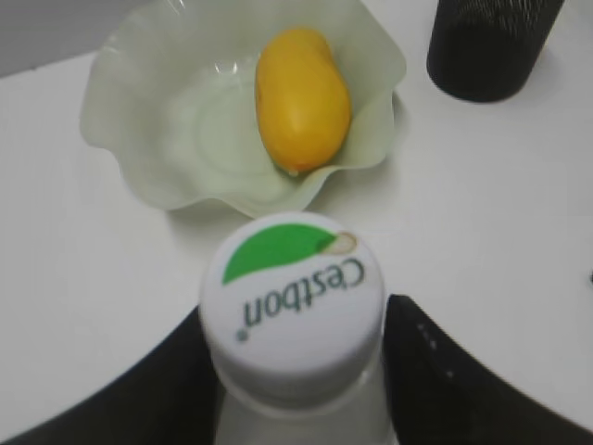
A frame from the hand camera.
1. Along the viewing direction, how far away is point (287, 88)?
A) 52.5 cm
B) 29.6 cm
B)
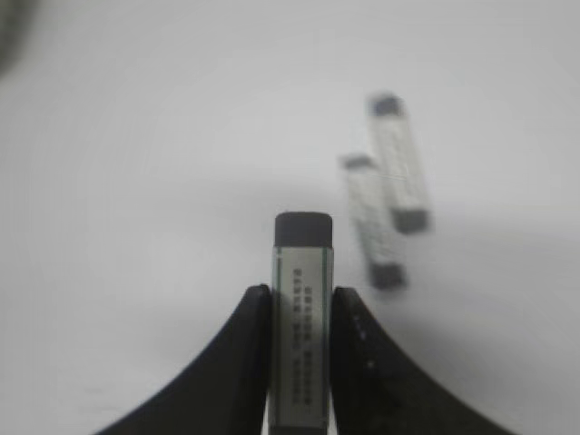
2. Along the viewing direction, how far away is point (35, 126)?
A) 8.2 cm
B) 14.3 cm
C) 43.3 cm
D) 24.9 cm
D)
